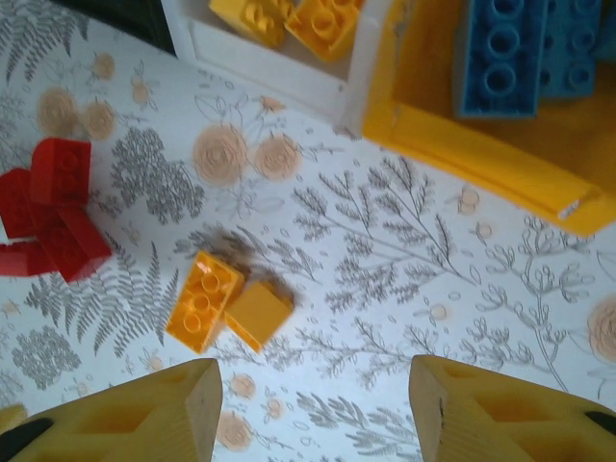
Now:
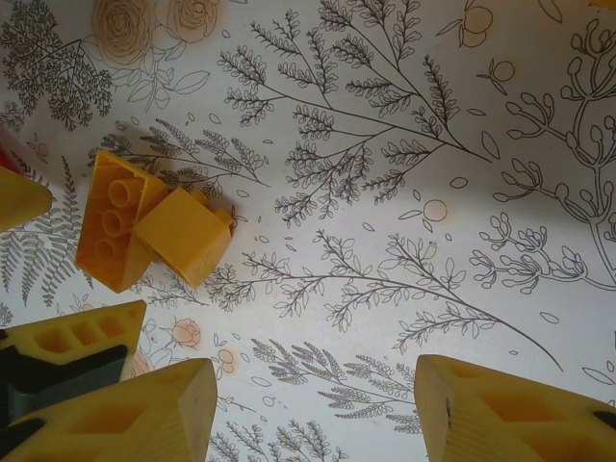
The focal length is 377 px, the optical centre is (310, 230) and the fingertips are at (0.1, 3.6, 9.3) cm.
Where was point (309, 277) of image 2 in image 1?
[346, 350]
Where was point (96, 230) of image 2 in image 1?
[187, 306]
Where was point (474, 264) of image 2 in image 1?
[463, 349]
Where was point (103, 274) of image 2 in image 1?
[188, 339]
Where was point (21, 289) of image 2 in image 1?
[94, 341]
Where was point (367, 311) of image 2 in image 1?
[387, 377]
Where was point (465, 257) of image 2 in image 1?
[456, 344]
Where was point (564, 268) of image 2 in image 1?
[519, 356]
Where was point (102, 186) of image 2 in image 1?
[197, 276]
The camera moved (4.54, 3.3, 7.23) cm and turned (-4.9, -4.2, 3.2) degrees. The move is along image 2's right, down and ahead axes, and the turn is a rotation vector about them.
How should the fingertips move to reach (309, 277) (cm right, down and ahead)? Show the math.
Same point in image 1: (346, 350)
Lens distortion: small
With the camera's turn undone = (346, 350) rotated by (4.9, 4.2, -3.2) degrees = (379, 313)
Shift in x = 379 - 309 = 70 px
Pixels from centre = 379 - 310 = 69 px
Depth = (focal length · move right - pixels from centre · move ahead) / shift = (377 · 4.54 - 69 · 7.23) / 70 = (1711.58 - 498.87) / 70 = 1212.71 / 70 = 17.3 cm
Right of the camera = (x - centre x) · depth / focal length = (309 - 310) · 17.3 / 377 = 0.0 cm
Down from the camera = (y - centre y) · depth / focal length = (277 - 230) · 17.3 / 377 = 2.2 cm
Offset = (right, down, depth) - fingertips = (0.0, 2.2, 17.3) - (0.1, 3.6, 9.3) = (-0.1, -1.4, 8.0) cm
If I closed now, would that point be between the fingertips? no
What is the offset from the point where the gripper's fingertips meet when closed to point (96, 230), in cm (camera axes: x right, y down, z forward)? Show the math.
Same point in image 1: (187, 306)
Lens distortion: small
With the camera's turn undone = (187, 306) rotated by (4.9, 4.2, -3.2) degrees = (222, 277)
Shift in x = 222 - 96 = 126 px
Pixels from centre = 222 - 310 = -88 px
Depth = (focal length · move right - pixels from centre · move ahead) / shift = (377 · 4.54 - (-88) · 7.23) / 126 = (1711.58 - (-636.24)) / 126 = 2347.82 / 126 = 18.6 cm
Right of the camera = (x - centre x) · depth / focal length = (96 - 310) · 18.6 / 377 = -10.6 cm
Down from the camera = (y - centre y) · depth / focal length = (230 - 230) · 18.6 / 377 = 0.0 cm
Offset = (right, down, depth) - fingertips = (-10.6, 0.0, 18.6) - (0.1, 3.6, 9.3) = (-10.7, -3.6, 9.3) cm
If I closed now, would that point be between the fingertips? no
